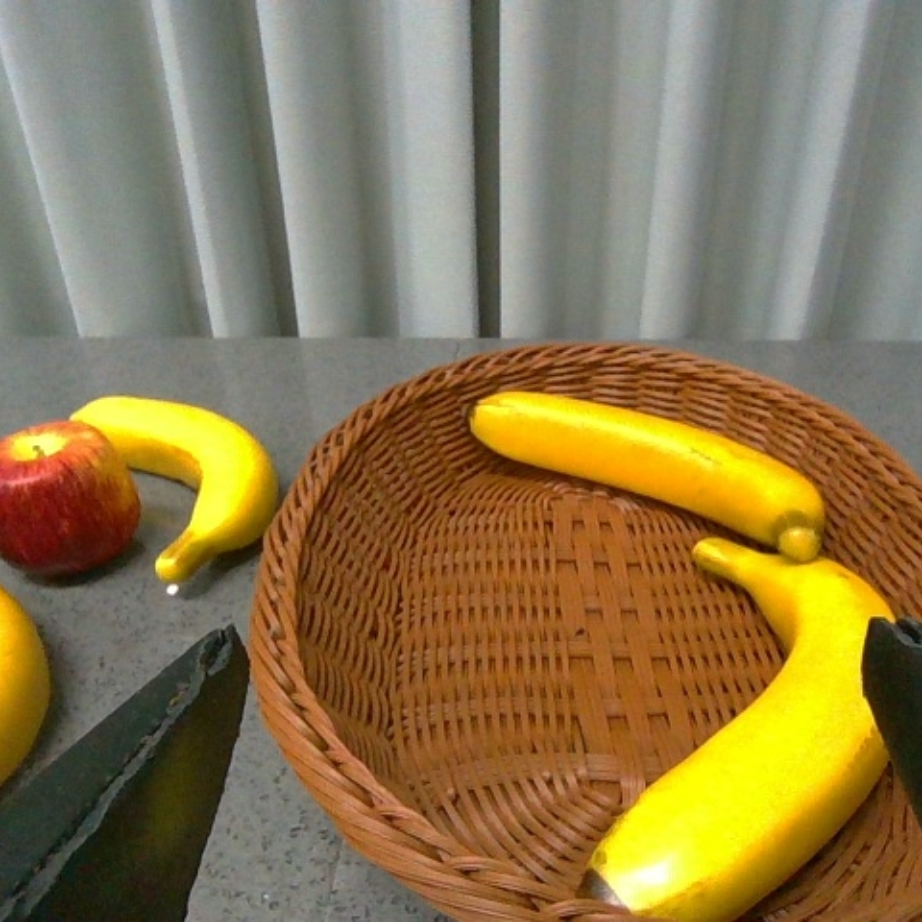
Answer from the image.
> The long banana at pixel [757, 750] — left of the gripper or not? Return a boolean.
False
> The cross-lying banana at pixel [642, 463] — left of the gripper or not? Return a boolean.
False
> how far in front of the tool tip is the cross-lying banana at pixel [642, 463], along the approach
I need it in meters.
0.258 m.
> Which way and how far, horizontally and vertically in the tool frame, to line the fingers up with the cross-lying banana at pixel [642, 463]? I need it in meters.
0.078 m right / 0.120 m down.
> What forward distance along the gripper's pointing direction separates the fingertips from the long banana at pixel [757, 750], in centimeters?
7.7 cm.
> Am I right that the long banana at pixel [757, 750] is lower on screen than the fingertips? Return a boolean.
True.
